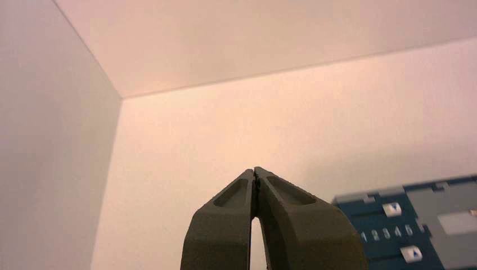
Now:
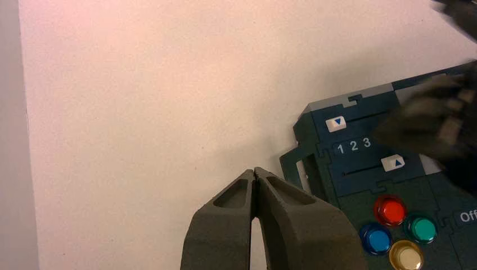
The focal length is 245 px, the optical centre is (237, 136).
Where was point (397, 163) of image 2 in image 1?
[415, 253]
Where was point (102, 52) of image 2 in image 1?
[171, 143]
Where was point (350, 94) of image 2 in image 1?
[369, 191]
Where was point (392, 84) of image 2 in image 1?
[403, 187]
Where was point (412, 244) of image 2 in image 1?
out of view
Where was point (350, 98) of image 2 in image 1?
[368, 195]
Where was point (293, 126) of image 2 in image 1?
hidden
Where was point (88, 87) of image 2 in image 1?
[155, 169]
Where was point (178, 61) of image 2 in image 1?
[228, 155]
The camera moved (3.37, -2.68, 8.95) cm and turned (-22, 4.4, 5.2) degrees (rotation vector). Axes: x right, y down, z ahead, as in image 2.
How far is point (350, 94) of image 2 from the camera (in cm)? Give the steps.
In image 1: (369, 191)
Lens distortion: small
Without the rotation = (369, 191) rotated by (22, -4.4, -5.2) degrees = (345, 85)
Shift in y = 85 - 94 = -9 px, too small to triangulate
Depth ≈ 28.2 cm
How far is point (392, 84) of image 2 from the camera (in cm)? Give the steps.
In image 1: (403, 187)
Lens distortion: small
Without the rotation = (403, 187) rotated by (22, -4.4, -5.2) degrees = (377, 78)
Shift in x = 377 - 392 = -15 px
Pixels from centre = 377 - 237 = 140 px
Depth = (focal length * move right - pixels from centre * move ahead) / shift = (245 * 3.37 - 140 * 8.95) / (-15) = (825.65 - 1253) / (-15) = -427.35 / (-15) = 28.5 cm
